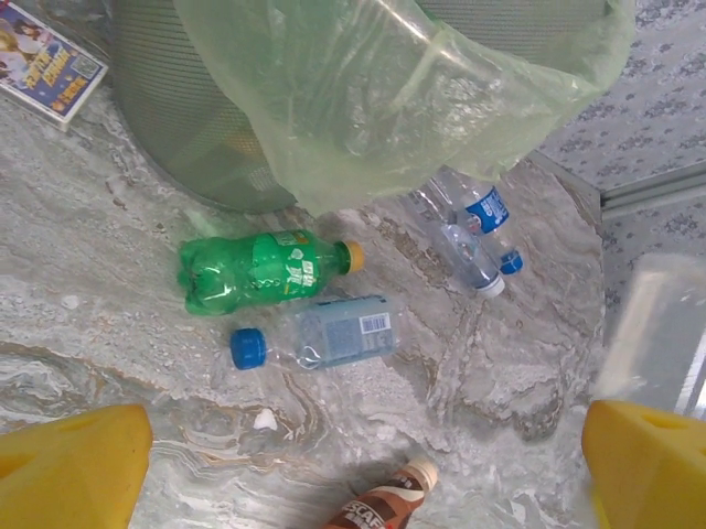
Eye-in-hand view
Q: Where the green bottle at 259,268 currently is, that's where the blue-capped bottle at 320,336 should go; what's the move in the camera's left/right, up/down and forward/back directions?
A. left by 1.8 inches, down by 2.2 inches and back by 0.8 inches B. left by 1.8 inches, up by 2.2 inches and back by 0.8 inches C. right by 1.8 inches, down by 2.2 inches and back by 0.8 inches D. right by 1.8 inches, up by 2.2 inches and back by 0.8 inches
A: B
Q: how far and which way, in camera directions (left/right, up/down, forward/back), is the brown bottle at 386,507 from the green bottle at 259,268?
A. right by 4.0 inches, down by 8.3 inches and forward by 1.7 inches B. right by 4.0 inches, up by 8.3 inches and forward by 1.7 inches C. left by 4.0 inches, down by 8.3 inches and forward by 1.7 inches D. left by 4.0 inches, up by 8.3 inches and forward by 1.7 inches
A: A
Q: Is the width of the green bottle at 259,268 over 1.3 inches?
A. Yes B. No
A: A
